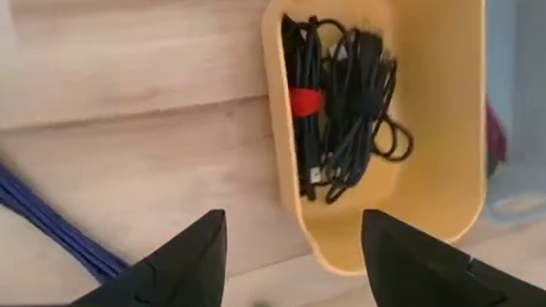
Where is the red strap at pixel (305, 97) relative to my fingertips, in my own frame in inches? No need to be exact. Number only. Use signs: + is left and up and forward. [-1, +0, +7]
